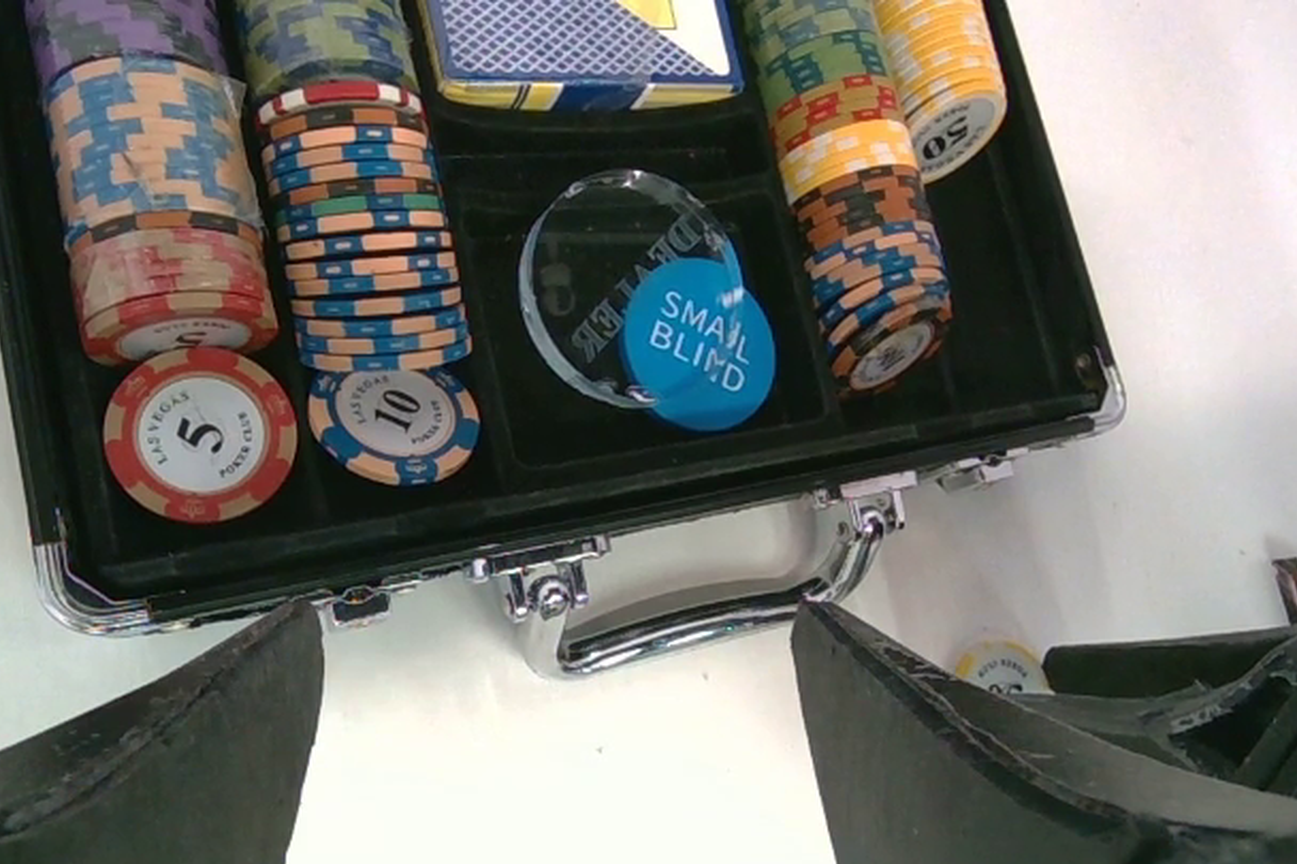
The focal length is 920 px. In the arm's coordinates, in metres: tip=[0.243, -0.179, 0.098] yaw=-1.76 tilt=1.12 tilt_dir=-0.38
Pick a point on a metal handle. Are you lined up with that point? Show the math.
Metal handle: pixel (540, 587)
Spot straight below the gripper: (431, 652)
Error right in the image ≈ 0.019 m
Error up in the image ≈ 0.014 m
Image right, in the arm's axes = (cos(yaw), sin(yaw)) = (cos(-1.76), sin(-1.76)) = (-0.188, -0.982)
Image up, in the arm's axes = (-sin(yaw), cos(yaw)) = (0.982, -0.188)
Move = error right · image right + error up · image up = 0.019 · (-0.188, -0.982) + 0.014 · (0.982, -0.188) = (0.010, -0.021) m
Goal = tip + move = (0.243, -0.179) + (0.010, -0.021) = (0.253, -0.200) m
Length of the move = √(0.010² + (-0.021)²) = 0.023 m
Lined up (within 0.02 m)? 0.023 ≥ 0.02, so no
